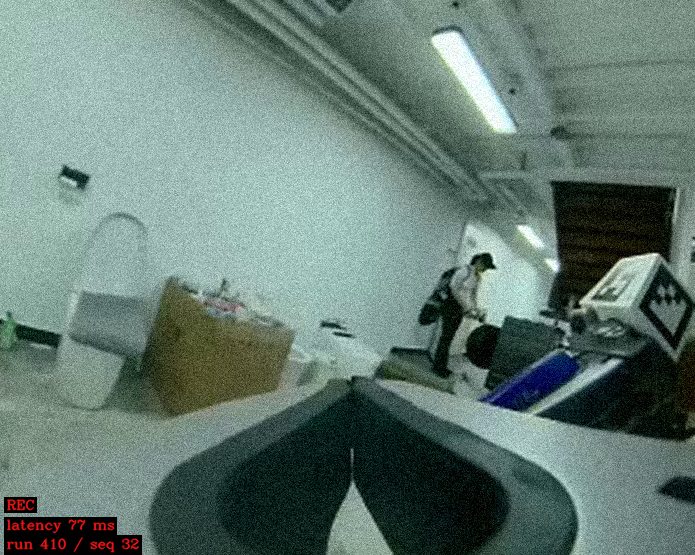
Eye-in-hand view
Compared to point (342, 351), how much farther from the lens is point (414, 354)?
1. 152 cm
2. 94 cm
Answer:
1. 152 cm
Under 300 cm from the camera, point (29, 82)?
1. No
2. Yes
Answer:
2. Yes
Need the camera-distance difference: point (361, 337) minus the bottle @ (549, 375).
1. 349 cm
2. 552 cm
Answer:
1. 349 cm
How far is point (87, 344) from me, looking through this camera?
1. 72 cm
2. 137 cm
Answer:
2. 137 cm
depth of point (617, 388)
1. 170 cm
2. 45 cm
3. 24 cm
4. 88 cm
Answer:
3. 24 cm
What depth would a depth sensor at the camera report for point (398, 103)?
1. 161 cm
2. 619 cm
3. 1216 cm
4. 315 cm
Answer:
4. 315 cm
